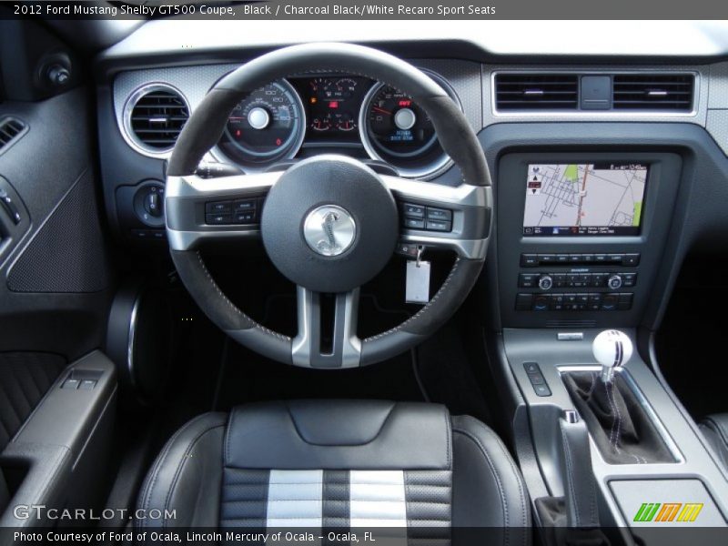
Would a ruler show the steering wheel near 328,215 as wider than 0.9 m? Yes or no?
Answer: No.
Would a ruler show the dangling key tag near 418,279 as wider than 0.012 m? Yes or no?
Answer: Yes.
Would a ruler show the gear shift lever near 611,352 as wider than 0.1 m? Yes or no?
Answer: No.
Would a ruler show the leather steering wheel rim near 447,136 as wider than 0.8 m? Yes or no?
Answer: No.
